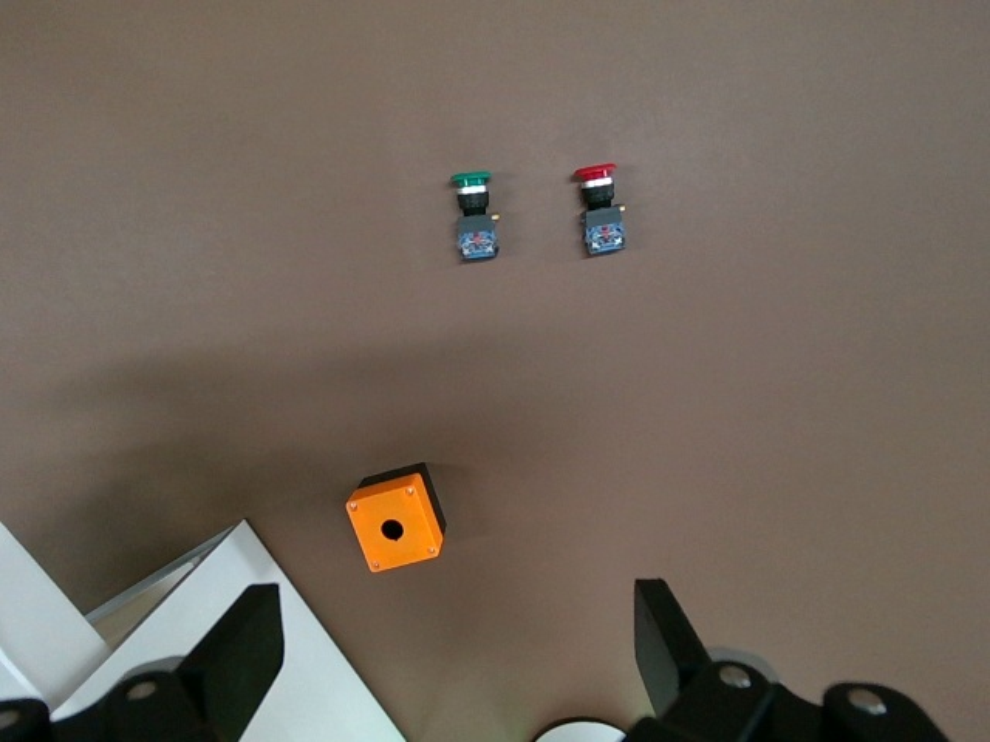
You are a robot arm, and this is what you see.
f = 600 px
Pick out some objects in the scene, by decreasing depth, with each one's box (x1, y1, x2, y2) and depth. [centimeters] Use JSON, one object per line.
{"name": "orange box", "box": [346, 462, 446, 572], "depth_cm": 58.1}
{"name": "green push button", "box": [450, 172, 492, 189], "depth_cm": 54.3}

